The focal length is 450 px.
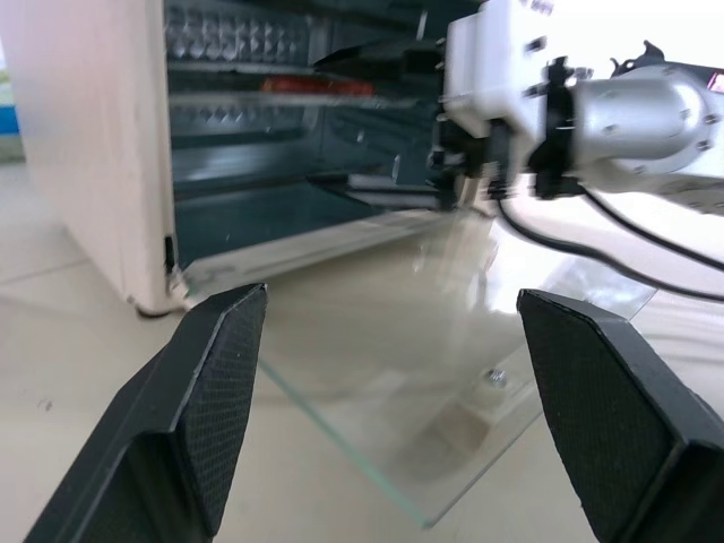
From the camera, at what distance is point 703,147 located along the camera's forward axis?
8.90 inches

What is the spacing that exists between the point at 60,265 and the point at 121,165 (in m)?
0.15

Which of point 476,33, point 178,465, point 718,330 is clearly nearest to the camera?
point 178,465

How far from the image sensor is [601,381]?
7.0 centimetres

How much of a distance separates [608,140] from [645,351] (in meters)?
0.19

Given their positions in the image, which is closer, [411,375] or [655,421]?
[655,421]

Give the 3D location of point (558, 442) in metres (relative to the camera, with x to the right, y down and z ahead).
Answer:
(0.036, 0.031, 0.081)

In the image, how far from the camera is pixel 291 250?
0.867ft

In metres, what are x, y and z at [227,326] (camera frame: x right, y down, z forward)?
(-0.023, 0.009, 0.076)

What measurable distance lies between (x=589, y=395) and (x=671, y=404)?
0.01m

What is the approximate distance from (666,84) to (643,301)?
0.635ft

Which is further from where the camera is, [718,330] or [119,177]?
[718,330]

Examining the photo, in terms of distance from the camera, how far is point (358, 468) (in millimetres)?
193

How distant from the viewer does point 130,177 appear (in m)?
0.20

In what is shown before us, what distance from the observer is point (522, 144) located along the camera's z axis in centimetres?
21.7

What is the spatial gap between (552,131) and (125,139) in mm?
208

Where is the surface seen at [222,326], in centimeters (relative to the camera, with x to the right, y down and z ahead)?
(-2.3, 0.9, 7.5)

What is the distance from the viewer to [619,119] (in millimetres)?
223

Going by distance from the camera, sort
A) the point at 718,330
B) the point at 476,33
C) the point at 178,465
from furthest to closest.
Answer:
the point at 718,330, the point at 476,33, the point at 178,465

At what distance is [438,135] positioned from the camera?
250mm

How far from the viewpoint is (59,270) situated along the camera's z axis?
299 millimetres
